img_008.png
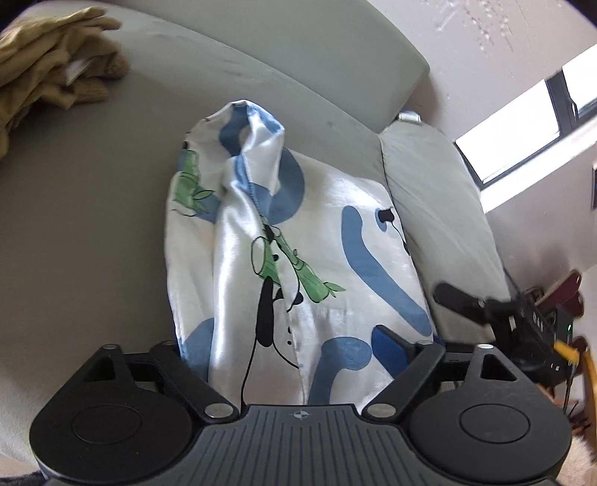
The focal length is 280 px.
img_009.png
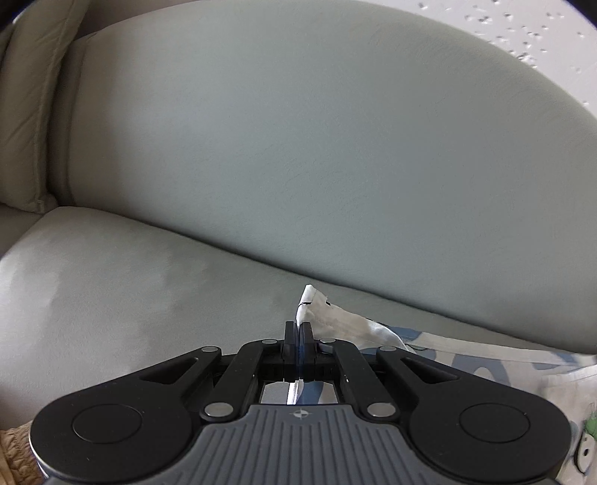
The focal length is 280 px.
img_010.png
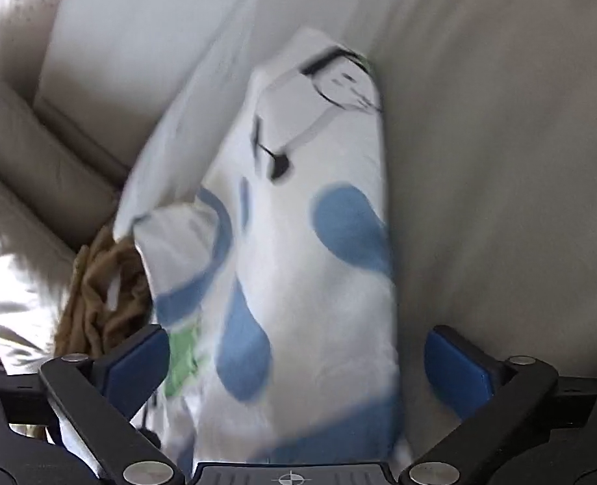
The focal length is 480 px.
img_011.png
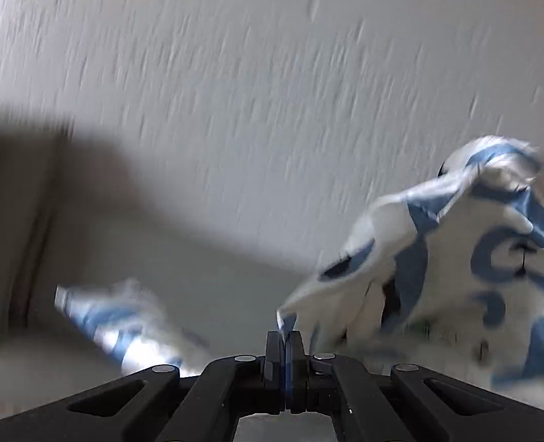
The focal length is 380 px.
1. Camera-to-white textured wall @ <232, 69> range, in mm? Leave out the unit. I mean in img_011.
751
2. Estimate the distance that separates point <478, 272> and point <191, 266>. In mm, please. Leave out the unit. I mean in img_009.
265
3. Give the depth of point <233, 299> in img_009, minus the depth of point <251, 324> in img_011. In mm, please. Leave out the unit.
-508
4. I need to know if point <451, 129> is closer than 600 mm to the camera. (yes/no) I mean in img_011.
No
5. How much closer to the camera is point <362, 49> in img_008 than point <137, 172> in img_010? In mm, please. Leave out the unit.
268
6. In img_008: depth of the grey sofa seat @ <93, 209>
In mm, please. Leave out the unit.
128
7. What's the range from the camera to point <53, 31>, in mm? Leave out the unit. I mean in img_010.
718
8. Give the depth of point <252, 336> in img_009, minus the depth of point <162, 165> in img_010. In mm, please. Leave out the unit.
-386
